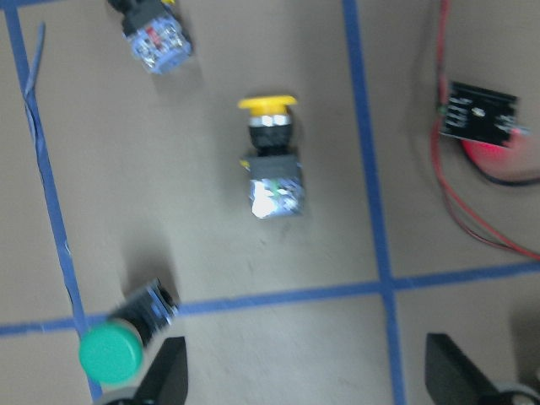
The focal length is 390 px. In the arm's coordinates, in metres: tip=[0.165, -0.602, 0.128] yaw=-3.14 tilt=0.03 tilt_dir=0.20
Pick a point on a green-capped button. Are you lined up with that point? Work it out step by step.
Green-capped button: at (111, 348)
Going straight down, the gripper lands at: (294, 257)
Gap right in the picture ≈ -0.109 m
Gap up in the picture ≈ -0.032 m
Picture right, in the arm's axes = (cos(yaw), sin(yaw)) = (cos(-3.14), sin(-3.14)) = (-1.000, -0.002)
Picture up, in the arm's axes = (-sin(yaw), cos(yaw)) = (0.002, -1.000)
Move = gap right × picture right + gap up × picture up = -0.109 × (-1.000, -0.002) + (-0.032) × (0.002, -1.000) = (0.109, 0.032) m
New position = tip + move = (0.165, -0.602) + (0.109, 0.032) = (0.274, -0.570) m
Length of the move = √(0.109² + 0.032²) = 0.114 m
Lined up (within 0.02 m)? 0.114 ≥ 0.02, so no
